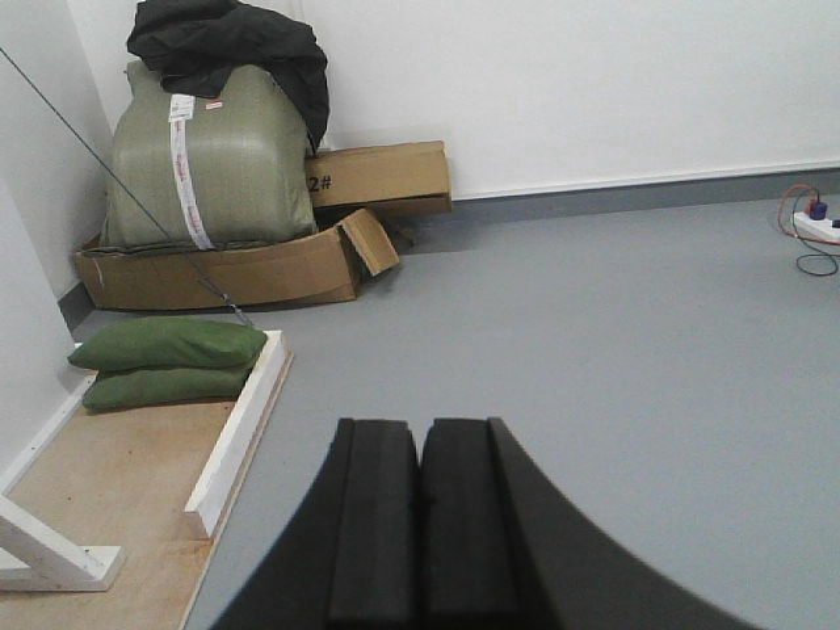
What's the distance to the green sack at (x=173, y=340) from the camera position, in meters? Approx. 1.622 m.
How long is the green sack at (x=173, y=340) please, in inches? Approx. 18.1 in.
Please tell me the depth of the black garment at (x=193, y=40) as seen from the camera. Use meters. Approx. 1.979 m.
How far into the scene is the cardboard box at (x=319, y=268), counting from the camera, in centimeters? Approx. 201.5 cm.
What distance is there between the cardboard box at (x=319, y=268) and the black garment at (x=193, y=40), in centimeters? Approx. 78.3 cm.
